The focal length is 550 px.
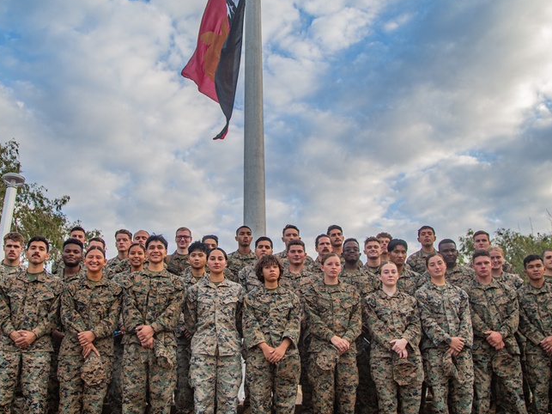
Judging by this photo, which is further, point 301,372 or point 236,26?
point 236,26

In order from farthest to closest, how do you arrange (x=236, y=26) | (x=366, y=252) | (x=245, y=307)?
(x=236, y=26) → (x=366, y=252) → (x=245, y=307)

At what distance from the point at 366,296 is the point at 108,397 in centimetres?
314

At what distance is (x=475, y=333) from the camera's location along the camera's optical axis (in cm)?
651

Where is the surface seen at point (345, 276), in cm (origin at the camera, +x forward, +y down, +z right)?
(692, 85, 86)

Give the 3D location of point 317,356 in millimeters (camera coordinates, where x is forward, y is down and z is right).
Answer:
(5840, 1561, 425)

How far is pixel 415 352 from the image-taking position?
6043 millimetres

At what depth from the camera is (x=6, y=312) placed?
5572 mm

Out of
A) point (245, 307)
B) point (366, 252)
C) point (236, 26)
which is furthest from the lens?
point (236, 26)

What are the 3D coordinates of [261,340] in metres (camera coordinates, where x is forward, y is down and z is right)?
(5.65, 1.35, -0.15)

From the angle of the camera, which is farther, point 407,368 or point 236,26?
point 236,26

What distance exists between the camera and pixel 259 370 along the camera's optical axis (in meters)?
5.65

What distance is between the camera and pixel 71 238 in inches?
251

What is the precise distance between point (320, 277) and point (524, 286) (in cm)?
252

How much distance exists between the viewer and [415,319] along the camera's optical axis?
6.24m

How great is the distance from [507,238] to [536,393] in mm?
25102

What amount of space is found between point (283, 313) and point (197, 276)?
115 centimetres

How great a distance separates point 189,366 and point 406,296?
8.30 feet

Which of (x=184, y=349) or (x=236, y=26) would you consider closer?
(x=184, y=349)

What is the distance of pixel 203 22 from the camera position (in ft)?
34.1

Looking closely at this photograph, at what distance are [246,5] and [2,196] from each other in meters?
14.3

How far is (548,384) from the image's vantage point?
6.41 meters

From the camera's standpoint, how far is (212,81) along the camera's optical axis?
9.98m
